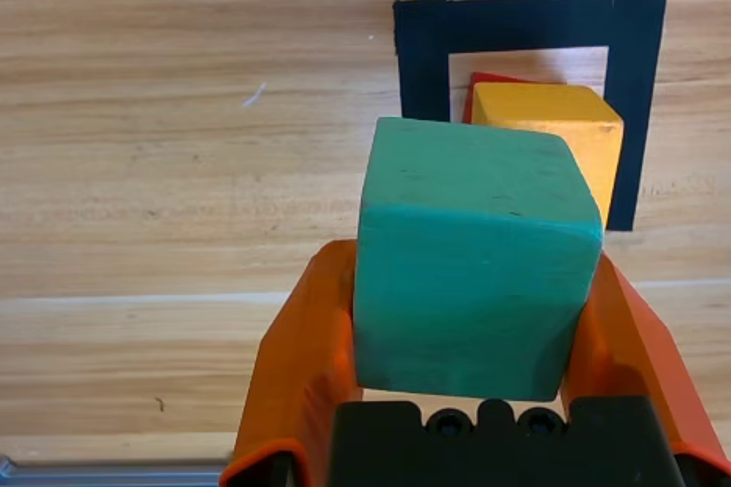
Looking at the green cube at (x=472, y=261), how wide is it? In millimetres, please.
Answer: 41
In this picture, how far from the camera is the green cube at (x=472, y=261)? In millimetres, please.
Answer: 107
